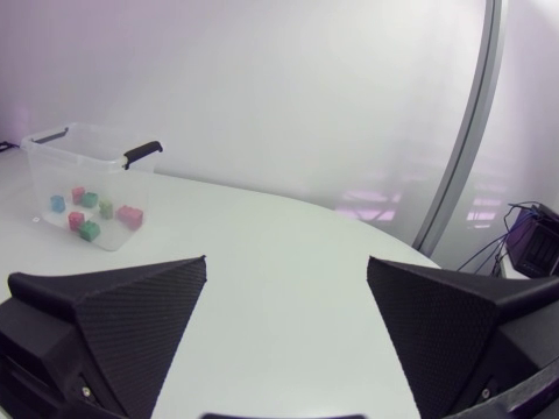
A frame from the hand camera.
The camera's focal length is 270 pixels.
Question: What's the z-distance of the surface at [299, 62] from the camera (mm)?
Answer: Roughly 658 mm.

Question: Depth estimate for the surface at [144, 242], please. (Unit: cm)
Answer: It's roughly 46.3 cm from the lens.

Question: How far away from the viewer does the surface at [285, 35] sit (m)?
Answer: Maybe 0.617 m.

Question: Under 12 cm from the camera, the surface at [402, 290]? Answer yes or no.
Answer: yes

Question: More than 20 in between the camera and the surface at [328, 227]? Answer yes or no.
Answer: yes

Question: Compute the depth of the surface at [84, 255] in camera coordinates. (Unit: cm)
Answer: Looks like 37.5 cm.

